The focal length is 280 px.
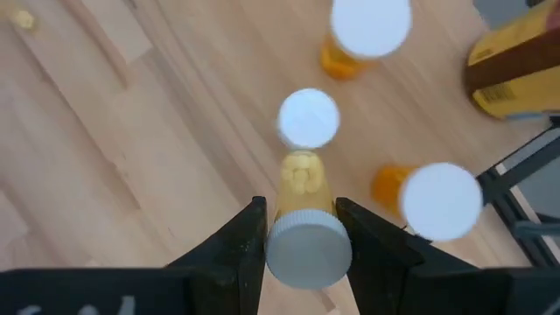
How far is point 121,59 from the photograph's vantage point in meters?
0.37

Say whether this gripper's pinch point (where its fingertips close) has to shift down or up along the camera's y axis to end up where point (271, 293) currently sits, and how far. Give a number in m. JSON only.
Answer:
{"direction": "down", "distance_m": 0.161}

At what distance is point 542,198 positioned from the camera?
36.1 centimetres

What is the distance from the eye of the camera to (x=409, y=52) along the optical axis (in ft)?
0.72

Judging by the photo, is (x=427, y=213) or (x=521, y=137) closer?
(x=427, y=213)

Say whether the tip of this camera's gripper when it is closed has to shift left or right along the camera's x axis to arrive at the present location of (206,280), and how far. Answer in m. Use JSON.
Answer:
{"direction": "left", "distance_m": 0.021}

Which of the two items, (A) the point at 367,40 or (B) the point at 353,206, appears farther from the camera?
(A) the point at 367,40

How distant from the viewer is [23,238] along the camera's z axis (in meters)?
0.37

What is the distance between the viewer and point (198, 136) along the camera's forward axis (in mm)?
369

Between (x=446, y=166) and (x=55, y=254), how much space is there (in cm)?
46.3

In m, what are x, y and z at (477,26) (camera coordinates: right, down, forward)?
(0.153, -0.101, 0.216)

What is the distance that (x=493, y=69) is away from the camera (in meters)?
0.19

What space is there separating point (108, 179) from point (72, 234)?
89 millimetres

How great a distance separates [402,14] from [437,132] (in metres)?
0.11

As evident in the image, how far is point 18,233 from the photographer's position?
14.72 inches

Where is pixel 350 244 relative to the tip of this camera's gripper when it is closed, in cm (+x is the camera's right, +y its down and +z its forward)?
(1.1, 0.8, -2.3)

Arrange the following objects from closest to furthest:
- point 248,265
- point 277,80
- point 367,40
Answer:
point 248,265 → point 367,40 → point 277,80

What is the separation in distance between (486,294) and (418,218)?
12.7 centimetres

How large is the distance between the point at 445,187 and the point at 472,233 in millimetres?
289

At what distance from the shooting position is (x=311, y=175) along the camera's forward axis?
0.394 feet

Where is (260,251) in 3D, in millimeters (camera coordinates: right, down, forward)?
(-5, 28, 86)

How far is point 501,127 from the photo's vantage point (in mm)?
222

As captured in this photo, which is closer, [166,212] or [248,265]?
[248,265]

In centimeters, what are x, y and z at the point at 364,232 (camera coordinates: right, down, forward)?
(2.4, 2.0, 7.9)

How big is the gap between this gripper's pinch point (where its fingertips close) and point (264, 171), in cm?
26.3

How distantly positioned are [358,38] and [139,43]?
1.044 ft

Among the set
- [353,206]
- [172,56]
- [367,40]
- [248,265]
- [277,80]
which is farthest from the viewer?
[172,56]
